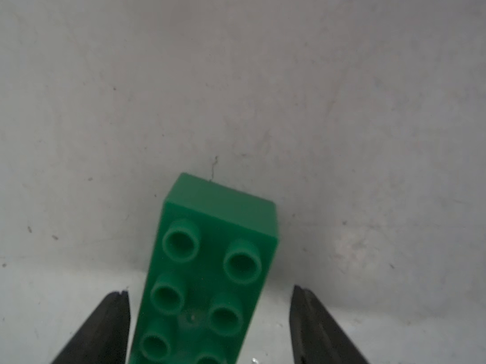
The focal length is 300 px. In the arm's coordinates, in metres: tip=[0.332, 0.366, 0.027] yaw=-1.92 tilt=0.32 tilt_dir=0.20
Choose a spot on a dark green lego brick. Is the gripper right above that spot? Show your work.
Dark green lego brick: at (216, 241)
Where the gripper would land: (209, 308)
Gap right in the image ≈ 0.004 m
Gap up in the image ≈ 0.029 m
Image right, in the arm's axes = (cos(yaw), sin(yaw)) = (cos(-1.92), sin(-1.92)) = (-0.342, -0.940)
Image up, in the arm's axes = (-sin(yaw), cos(yaw)) = (0.940, -0.342)
Move = gap right * image right + gap up * image up = 0.004 * (-0.342, -0.940) + 0.029 * (0.940, -0.342) = (0.026, -0.014) m
Goal = tip + move = (0.332, 0.366) + (0.026, -0.014) = (0.358, 0.352) m
Distance to move = sqrt(0.026^2 + (-0.014)^2) = 0.030 m
Lined up (within 0.02 m)? 0.030 >= 0.02, so no
